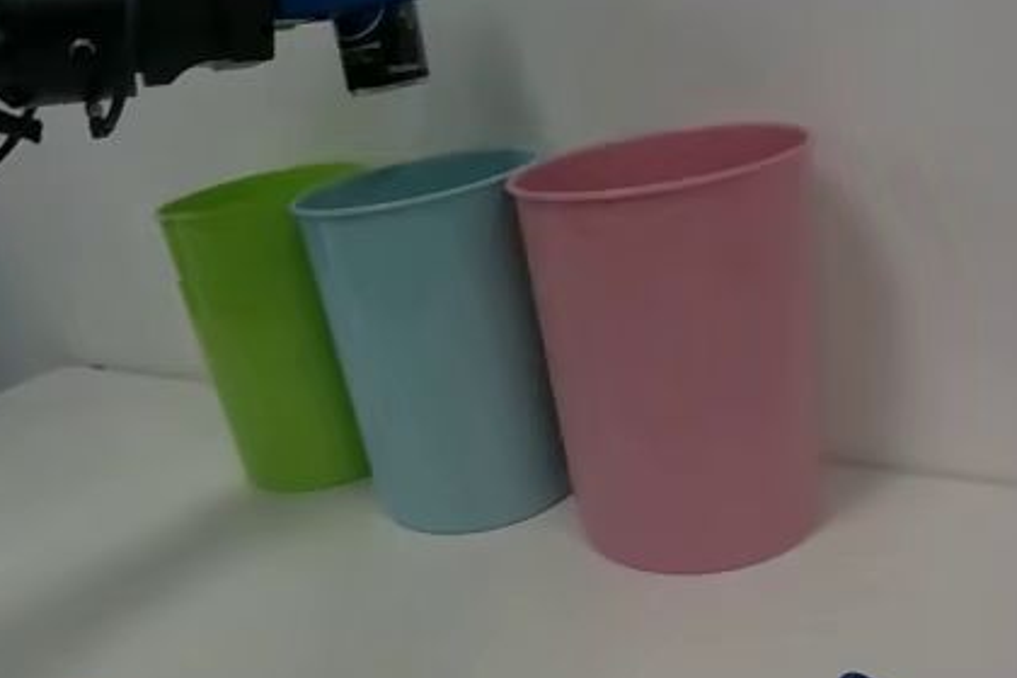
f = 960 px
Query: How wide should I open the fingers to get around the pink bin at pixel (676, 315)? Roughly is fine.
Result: 13 cm.
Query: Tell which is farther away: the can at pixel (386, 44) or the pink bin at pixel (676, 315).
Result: The can.
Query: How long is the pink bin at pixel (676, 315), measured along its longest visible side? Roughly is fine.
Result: 25 cm.
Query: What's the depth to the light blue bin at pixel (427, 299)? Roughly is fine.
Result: 51 cm.
